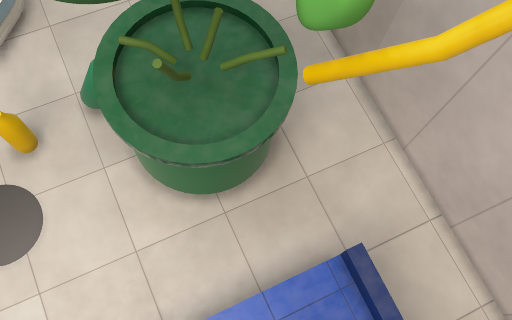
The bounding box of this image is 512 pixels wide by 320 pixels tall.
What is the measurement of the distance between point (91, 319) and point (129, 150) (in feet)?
1.763

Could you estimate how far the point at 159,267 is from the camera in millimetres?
1441

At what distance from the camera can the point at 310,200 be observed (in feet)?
5.072

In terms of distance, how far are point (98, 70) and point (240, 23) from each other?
0.415m

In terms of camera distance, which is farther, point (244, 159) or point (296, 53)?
point (296, 53)

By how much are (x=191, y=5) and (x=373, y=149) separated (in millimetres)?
769

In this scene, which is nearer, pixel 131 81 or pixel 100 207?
pixel 131 81

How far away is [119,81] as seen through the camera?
49.34 inches

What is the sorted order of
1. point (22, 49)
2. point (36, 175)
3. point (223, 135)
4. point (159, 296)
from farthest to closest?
point (22, 49)
point (36, 175)
point (159, 296)
point (223, 135)

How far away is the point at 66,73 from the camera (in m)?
1.654

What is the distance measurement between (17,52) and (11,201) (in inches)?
21.74

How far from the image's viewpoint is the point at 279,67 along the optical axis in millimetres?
1264

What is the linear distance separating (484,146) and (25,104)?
1441 mm

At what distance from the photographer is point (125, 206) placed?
1.501 m

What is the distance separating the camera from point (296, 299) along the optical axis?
127.8cm

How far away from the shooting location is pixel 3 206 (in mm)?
1474

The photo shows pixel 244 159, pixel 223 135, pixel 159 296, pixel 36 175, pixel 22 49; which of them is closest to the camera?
pixel 223 135

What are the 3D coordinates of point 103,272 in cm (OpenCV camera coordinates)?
(-46.2, 34.1, 142.6)

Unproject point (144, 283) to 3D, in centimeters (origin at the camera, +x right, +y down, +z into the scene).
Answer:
(-33.7, 37.3, 142.2)

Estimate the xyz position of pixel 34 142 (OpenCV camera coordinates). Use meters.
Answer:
(-0.717, -0.057, 1.524)

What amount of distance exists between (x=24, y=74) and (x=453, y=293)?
63.14 inches

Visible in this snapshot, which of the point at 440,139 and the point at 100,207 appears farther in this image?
the point at 100,207

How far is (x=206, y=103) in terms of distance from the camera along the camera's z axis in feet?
4.089
